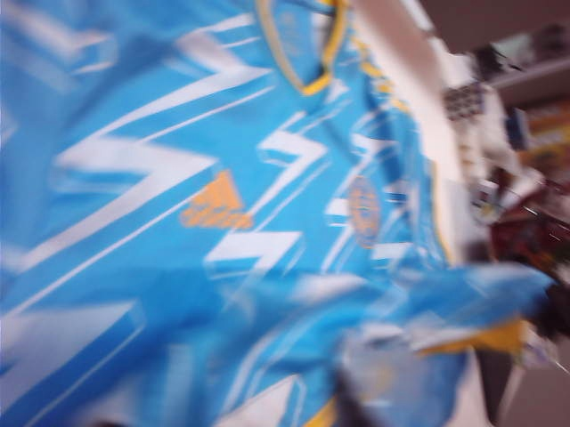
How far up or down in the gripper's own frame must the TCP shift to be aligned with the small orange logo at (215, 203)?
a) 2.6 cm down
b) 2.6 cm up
a
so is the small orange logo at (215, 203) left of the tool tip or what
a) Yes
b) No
a
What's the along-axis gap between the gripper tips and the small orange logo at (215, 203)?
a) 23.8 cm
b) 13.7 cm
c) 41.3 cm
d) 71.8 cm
b
